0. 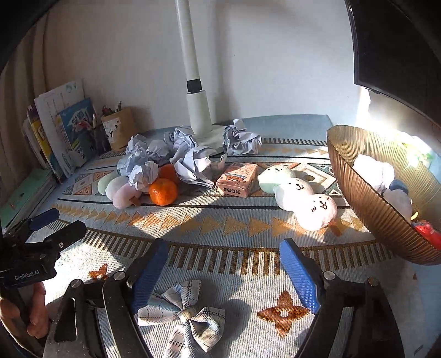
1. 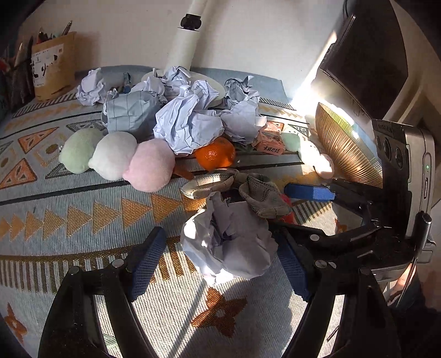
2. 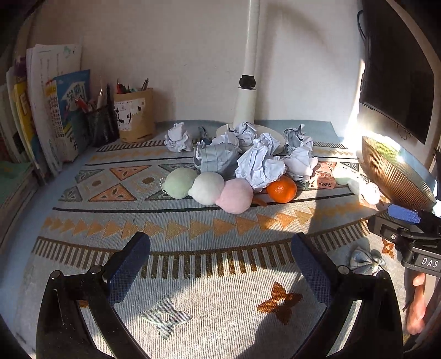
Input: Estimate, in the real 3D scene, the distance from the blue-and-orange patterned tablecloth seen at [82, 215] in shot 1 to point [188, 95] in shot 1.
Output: 130 millimetres
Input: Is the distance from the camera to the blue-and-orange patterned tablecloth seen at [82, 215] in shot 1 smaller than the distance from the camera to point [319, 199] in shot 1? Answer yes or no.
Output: yes
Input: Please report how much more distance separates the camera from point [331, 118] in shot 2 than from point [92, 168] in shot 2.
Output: 180 millimetres
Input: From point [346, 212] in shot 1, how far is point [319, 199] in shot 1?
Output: 118 millimetres
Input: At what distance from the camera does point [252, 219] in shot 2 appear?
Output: 196 millimetres
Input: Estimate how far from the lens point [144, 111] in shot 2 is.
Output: 320 millimetres
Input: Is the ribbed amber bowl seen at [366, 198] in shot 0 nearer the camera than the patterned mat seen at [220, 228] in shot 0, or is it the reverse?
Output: the ribbed amber bowl
